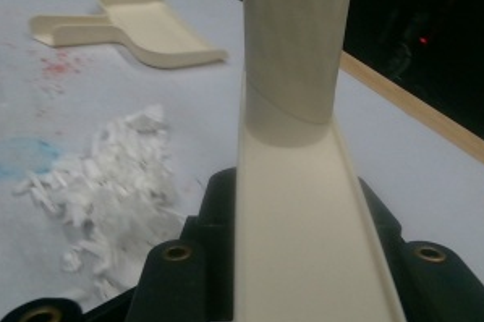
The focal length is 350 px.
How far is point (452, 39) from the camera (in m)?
1.573
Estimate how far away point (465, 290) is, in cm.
6.2
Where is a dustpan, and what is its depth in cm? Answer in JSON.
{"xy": [138, 21], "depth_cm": 44.0}
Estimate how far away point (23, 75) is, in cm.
31.9
